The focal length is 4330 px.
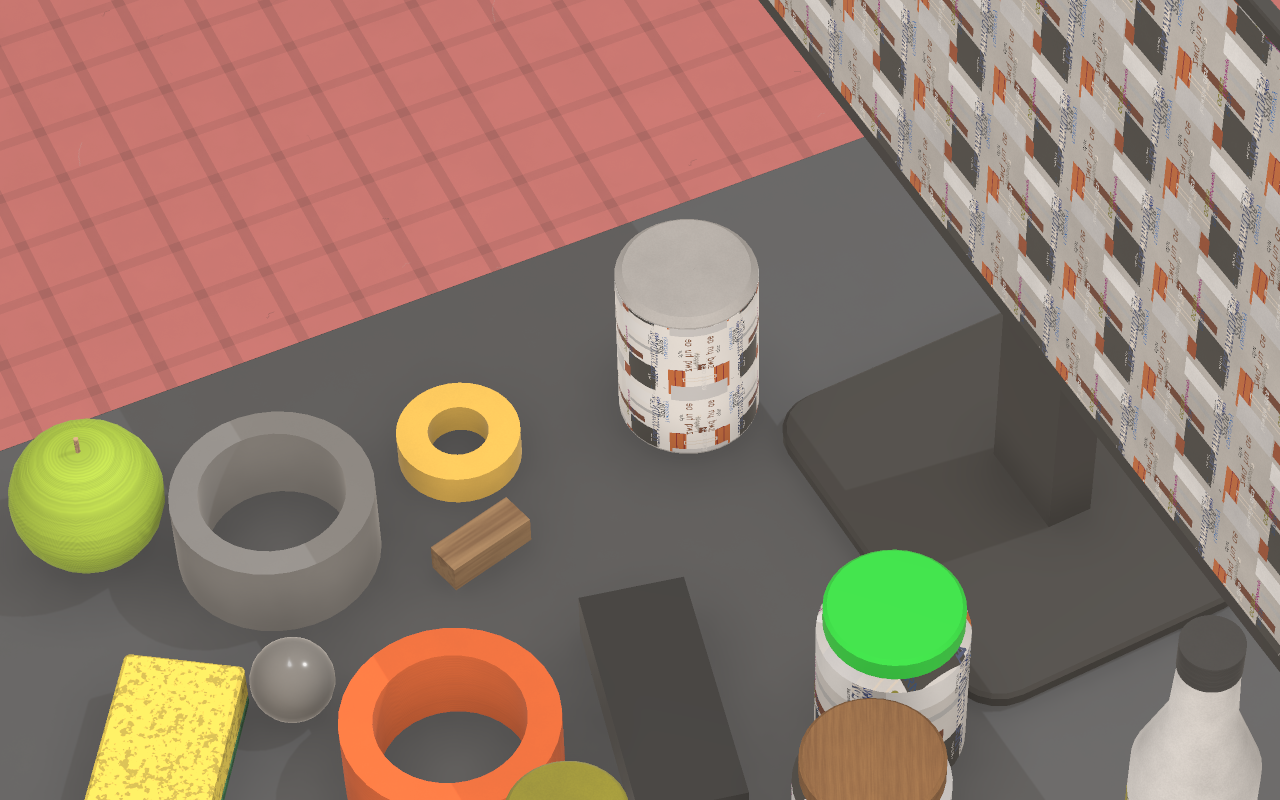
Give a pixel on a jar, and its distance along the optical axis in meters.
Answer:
(896, 640), 2.057 meters

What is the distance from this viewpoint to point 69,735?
2166mm

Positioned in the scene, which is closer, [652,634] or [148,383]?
[652,634]

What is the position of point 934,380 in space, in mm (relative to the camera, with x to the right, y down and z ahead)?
(156, -10, 2287)

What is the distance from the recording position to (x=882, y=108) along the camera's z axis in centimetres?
218.1

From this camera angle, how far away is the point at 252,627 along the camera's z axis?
2.204m

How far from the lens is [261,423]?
2229 millimetres

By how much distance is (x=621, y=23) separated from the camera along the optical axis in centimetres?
333.5

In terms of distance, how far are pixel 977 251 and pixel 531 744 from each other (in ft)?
1.077

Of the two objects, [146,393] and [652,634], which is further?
[146,393]

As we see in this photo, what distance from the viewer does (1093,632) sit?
218.1 cm

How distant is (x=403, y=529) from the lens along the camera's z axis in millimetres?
2244

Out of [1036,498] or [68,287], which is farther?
[68,287]

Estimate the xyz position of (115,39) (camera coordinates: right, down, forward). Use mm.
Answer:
(-404, -278, 3335)

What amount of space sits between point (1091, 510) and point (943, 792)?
9.97 inches

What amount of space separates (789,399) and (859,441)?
5.2cm

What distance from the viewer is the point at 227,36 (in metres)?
3.335

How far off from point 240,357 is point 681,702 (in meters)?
1.058
